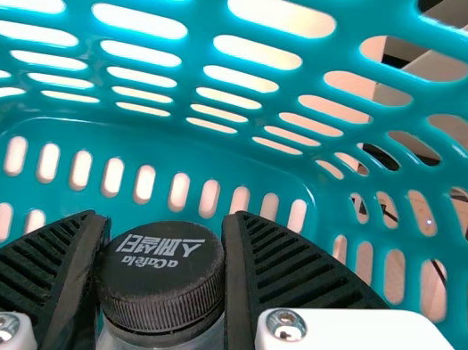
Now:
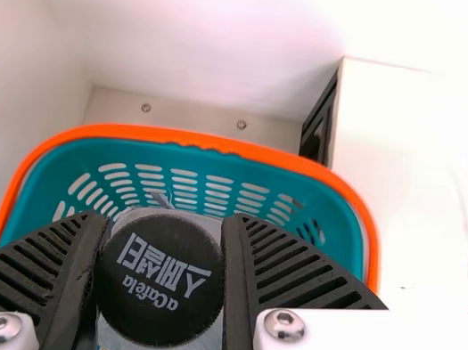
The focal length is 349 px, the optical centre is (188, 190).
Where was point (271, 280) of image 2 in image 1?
on the gripper
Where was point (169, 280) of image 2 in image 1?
moved
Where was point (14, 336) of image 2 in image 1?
on the gripper
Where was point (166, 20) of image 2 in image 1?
out of view
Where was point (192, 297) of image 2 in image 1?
moved
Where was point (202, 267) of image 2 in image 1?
moved
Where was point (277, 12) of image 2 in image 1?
out of view
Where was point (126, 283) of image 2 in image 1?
moved
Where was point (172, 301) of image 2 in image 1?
moved
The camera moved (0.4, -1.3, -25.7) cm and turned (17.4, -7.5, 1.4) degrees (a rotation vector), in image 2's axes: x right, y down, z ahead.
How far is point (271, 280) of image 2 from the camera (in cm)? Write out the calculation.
In image 1: it moves with the camera, so can't triangulate
Estimated depth ≈ 8.9 cm
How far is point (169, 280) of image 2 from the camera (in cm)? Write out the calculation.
In image 1: it moved, so can't triangulate
Estimated depth ≈ 9.8 cm
